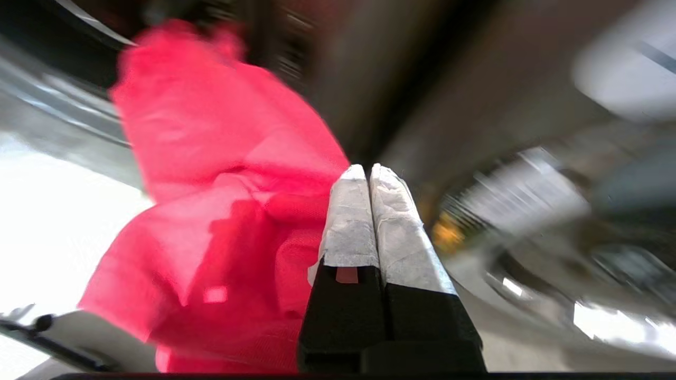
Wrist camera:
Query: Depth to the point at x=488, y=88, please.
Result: 0.225 m
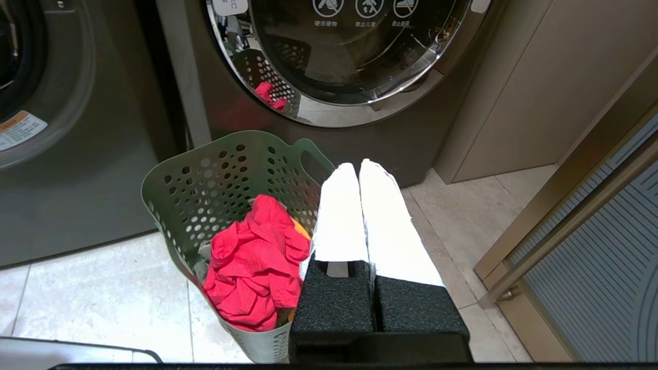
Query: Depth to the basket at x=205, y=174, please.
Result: 0.695 m
